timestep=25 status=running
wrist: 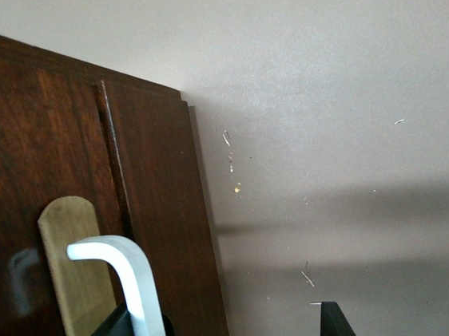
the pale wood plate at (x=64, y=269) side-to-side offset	7 cm to the left
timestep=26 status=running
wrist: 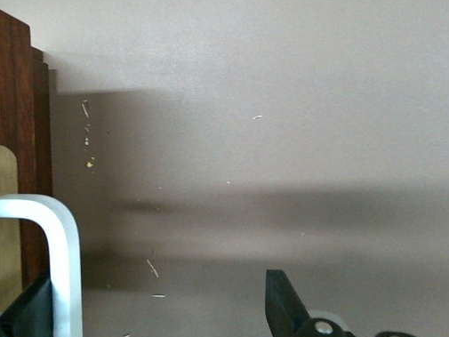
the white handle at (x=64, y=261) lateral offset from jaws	4 cm to the left
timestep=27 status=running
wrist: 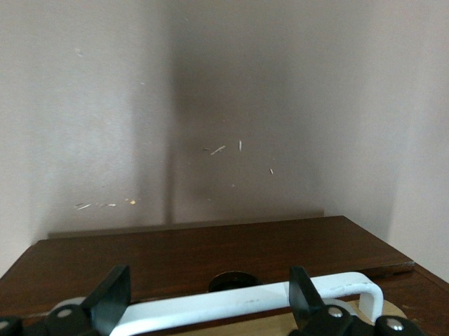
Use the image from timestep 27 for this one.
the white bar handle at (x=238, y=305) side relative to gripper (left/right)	right
